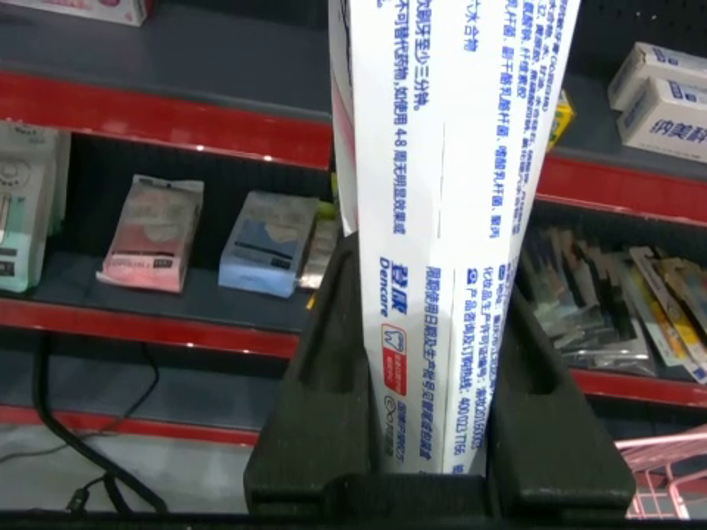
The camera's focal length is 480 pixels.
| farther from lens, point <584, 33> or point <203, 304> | Point <203, 304>. |
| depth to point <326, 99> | 0.43m. |
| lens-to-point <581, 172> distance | 0.43m. |
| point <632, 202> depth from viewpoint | 0.45m. |
